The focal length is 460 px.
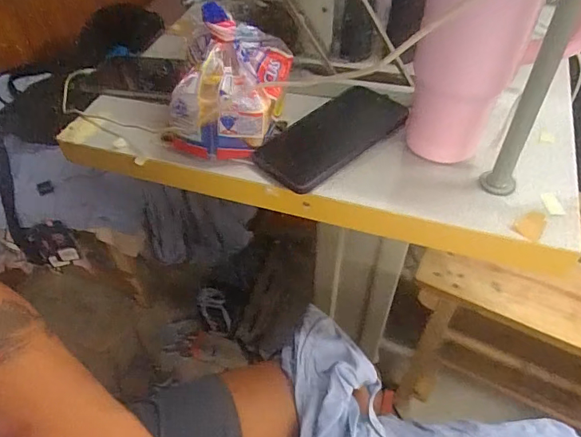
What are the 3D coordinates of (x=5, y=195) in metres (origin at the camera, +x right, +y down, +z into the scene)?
(-0.519, -0.041, 0.782)

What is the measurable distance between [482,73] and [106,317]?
106.9cm

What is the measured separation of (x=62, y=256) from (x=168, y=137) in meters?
0.522

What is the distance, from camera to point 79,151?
509 millimetres

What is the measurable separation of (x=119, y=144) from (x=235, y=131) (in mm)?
145

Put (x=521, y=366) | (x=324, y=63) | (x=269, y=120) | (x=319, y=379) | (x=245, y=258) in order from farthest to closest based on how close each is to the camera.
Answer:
(x=245, y=258) → (x=521, y=366) → (x=324, y=63) → (x=319, y=379) → (x=269, y=120)

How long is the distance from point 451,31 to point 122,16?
867 mm

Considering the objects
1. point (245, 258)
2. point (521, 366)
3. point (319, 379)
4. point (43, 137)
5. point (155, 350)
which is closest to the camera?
point (319, 379)

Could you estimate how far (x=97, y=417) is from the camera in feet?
0.933

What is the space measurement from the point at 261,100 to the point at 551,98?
32.9 cm

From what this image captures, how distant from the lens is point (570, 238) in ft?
1.306

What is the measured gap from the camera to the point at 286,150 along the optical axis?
0.474 meters

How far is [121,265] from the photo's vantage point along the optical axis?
103.0 cm

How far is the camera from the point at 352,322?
0.704m

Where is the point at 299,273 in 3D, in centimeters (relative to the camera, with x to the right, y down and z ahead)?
(2.0, 14.8, 125.1)

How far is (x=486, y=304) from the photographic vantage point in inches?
27.06

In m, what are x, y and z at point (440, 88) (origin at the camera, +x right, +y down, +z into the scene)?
(0.129, -0.114, 0.411)

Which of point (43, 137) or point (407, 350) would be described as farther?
point (407, 350)

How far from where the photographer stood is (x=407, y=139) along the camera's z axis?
18.23 inches

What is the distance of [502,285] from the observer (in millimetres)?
701

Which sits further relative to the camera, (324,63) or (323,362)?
(324,63)
